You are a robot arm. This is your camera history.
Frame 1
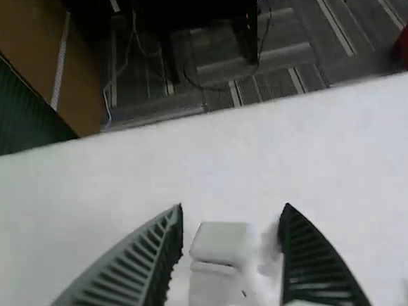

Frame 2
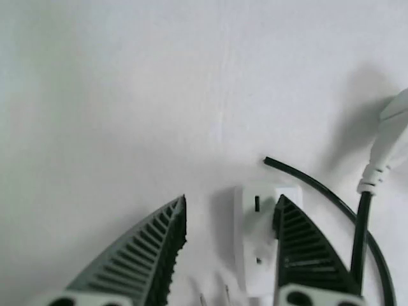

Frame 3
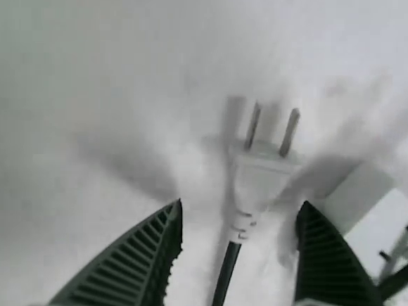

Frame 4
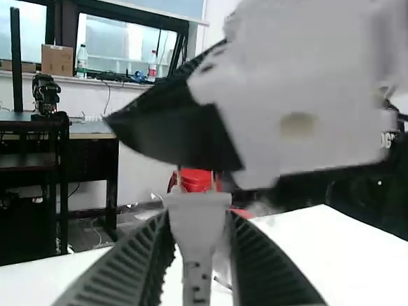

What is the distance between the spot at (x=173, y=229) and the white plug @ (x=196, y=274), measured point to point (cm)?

1.9

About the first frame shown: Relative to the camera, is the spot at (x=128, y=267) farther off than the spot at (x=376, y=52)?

no

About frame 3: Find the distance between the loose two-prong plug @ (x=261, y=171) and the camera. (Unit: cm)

11.7

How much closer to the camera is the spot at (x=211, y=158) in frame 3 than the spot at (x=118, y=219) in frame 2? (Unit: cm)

2.3

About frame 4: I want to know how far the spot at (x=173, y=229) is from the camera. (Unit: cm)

11.5

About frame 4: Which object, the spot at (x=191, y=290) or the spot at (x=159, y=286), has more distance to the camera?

spot at (x=191, y=290)

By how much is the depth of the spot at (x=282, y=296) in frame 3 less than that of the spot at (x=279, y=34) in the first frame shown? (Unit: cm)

113.6

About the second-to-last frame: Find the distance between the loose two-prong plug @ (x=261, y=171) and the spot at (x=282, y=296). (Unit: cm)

7.5

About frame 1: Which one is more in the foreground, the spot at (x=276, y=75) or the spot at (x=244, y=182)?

spot at (x=244, y=182)

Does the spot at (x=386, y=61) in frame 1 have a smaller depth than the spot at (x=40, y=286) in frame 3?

no

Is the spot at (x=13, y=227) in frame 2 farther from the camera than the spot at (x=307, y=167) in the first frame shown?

no

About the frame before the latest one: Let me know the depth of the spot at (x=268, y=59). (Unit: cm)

11.3

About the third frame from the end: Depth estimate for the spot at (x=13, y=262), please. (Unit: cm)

15.2

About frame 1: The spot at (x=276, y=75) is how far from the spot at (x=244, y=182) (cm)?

107.6

